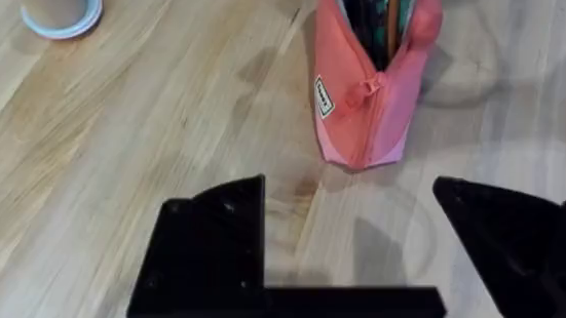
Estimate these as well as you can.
Please tell me the depth of the bag @ (372,90) as seen from the camera. Measure in millimeters. A rough figure will do.
Answer: 295 millimeters
is the blue coaster @ (92,7) closer than 200 millimeters to the camera
Answer: No
Estimate the distance between the camera and the spot at (27,273). Measure in millimeters. A rough figure will do.
Answer: 310 millimeters
How far does the camera sit from the spot at (257,41), in millimeters? A rough figure will do.
Answer: 411 millimeters
depth check: the spot at (75,123) vs the spot at (445,33), which is farther
Answer: The spot at (445,33)
Estimate the camera's range to the spot at (39,14). Measure in millimeters. A rough figure will do.
Answer: 362 millimeters
Compute the depth of the spot at (486,122) in camera coordinates. Measure in millimeters. A rough figure will do.
Answer: 399 millimeters
How far off is the spot at (139,117) from whoever took this picture, in millimeters? A rough figure will do.
Answer: 369 millimeters
